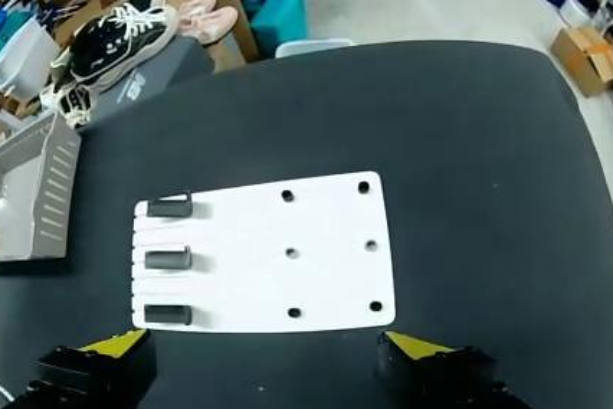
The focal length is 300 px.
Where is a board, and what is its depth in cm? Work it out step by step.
Location: (261, 251)
Opposite edges: (253, 185), (266, 331)
Size in pixels = sqrt((266 - 253)^2 + (331 - 185)^2) = 147 px
Real size ≈ 15.9 cm
Depth = focal length * real size / size in pixels = 300 * 15.9 / 147 = 32.4 cm
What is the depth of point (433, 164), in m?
0.301
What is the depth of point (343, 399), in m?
0.269
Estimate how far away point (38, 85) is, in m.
1.181
